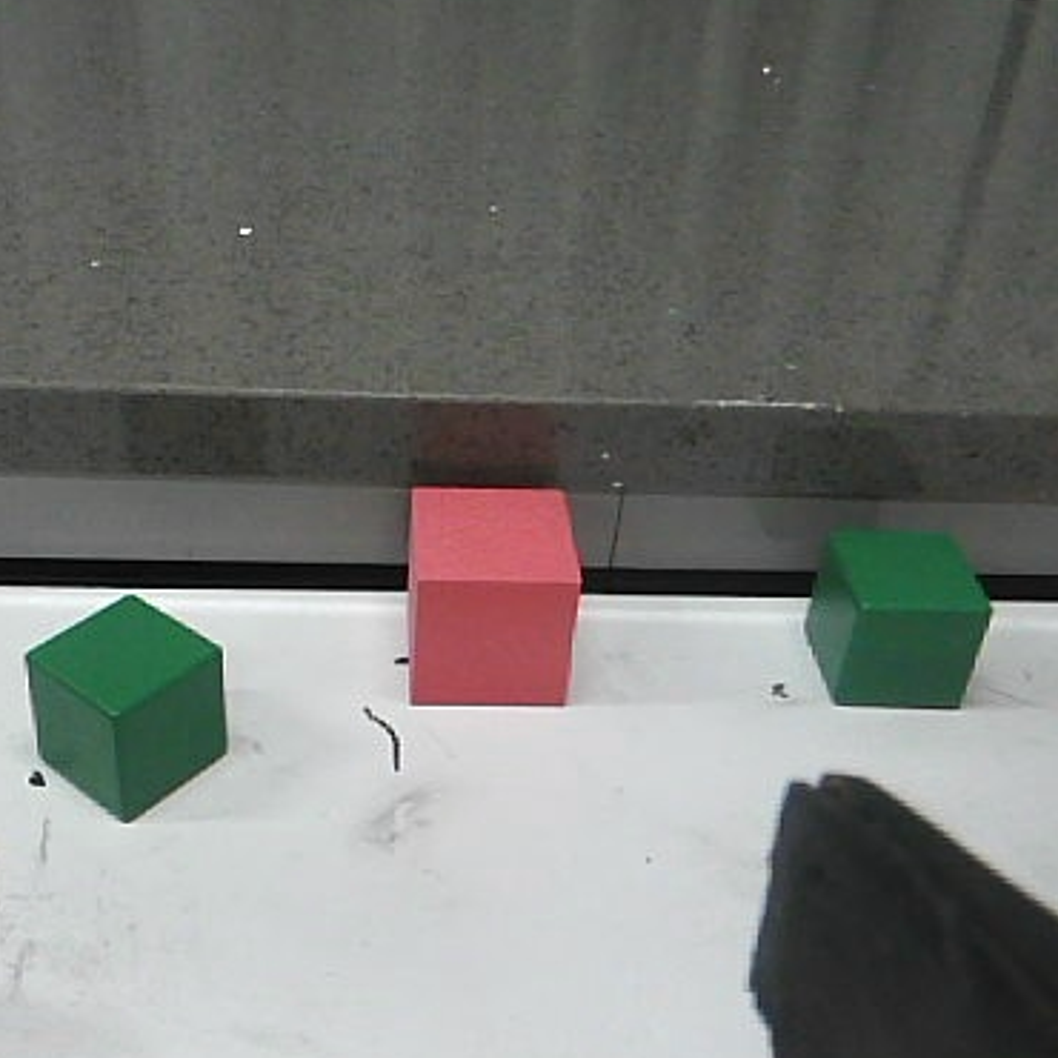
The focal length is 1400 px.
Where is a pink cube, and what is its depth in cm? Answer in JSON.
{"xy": [493, 559], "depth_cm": 50.5}
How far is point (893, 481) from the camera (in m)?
0.56
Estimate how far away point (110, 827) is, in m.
0.47
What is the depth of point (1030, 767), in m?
0.51
